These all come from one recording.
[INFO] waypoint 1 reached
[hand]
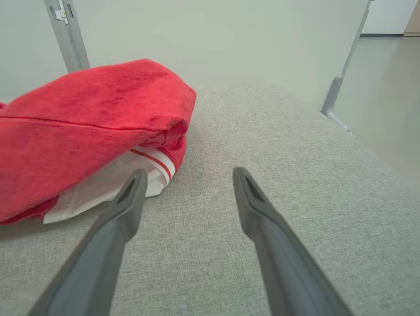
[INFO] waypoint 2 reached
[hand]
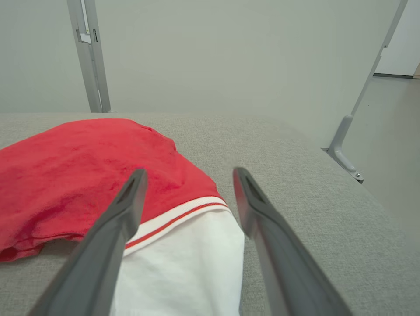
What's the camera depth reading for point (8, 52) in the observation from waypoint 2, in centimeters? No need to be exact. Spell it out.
Fifty-eight centimetres.
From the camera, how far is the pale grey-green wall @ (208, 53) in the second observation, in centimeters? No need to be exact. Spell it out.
Seventy-two centimetres.
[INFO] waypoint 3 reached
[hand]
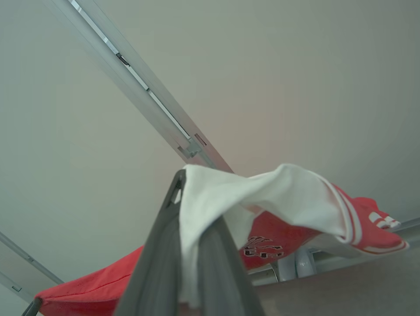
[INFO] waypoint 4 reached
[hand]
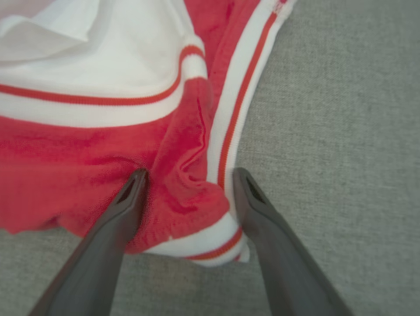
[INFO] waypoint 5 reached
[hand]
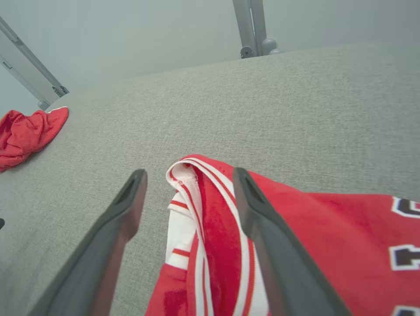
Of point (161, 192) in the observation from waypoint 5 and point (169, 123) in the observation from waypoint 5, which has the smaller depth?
Point (161, 192) in the observation from waypoint 5.
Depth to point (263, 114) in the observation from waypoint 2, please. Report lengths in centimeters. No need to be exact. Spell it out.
Eighty-eight centimetres.
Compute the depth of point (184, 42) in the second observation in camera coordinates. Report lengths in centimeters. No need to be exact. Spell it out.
Sixty-eight centimetres.
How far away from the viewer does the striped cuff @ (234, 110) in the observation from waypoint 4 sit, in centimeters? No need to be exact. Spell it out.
Ten centimetres.
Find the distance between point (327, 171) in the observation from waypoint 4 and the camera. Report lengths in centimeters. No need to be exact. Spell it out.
Ten centimetres.
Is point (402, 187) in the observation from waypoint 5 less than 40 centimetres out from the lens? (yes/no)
Yes.
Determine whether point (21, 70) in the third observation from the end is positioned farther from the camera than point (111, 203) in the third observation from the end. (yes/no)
No.
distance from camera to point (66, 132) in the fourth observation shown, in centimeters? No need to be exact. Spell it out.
Nine centimetres.
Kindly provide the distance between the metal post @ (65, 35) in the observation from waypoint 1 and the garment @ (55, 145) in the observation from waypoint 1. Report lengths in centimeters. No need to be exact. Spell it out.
Sixty-seven centimetres.
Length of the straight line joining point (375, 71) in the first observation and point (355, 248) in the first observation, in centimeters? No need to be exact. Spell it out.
Two hundred twenty-three centimetres.
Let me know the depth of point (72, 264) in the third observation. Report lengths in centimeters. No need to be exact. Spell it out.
Eighty-five centimetres.
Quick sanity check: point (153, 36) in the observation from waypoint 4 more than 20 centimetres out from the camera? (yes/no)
No.
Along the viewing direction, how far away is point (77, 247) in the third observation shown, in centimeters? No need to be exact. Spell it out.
Seventy-nine centimetres.
